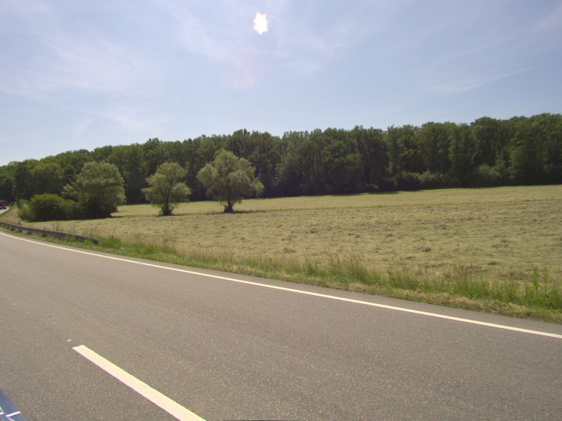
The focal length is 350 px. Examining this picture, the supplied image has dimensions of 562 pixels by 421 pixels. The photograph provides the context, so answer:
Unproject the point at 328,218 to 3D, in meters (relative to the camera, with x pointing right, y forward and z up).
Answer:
(6.72, 50.88, -1.14)

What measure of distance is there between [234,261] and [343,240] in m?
14.4

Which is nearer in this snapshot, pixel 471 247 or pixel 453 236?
pixel 471 247

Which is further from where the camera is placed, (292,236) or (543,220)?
(543,220)

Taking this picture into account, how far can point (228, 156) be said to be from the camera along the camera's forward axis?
7816cm

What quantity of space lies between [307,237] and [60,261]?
20.1 m

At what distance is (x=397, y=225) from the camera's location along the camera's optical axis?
1468 inches

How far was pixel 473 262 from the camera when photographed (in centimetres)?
1473

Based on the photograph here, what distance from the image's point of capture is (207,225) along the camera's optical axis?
50.0m

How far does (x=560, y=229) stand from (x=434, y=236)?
880 centimetres

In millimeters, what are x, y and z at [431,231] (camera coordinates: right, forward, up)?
(12389, 29569, -1661)

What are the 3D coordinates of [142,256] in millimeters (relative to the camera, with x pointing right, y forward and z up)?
(-4849, 12013, -1552)

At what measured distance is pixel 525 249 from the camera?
1876cm

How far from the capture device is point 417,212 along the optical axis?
55364 millimetres

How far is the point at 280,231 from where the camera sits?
34978 mm

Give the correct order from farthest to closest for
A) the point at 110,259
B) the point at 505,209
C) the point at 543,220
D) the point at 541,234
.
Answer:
the point at 505,209 > the point at 543,220 > the point at 541,234 > the point at 110,259

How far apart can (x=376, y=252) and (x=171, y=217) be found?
59945 mm

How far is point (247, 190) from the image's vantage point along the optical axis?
7738 centimetres

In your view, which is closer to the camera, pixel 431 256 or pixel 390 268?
pixel 390 268

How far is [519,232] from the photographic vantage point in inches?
1000

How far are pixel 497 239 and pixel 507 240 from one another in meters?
1.73

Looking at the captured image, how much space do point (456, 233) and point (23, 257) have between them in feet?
86.1

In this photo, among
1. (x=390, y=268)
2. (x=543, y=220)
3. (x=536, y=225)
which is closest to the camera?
(x=390, y=268)
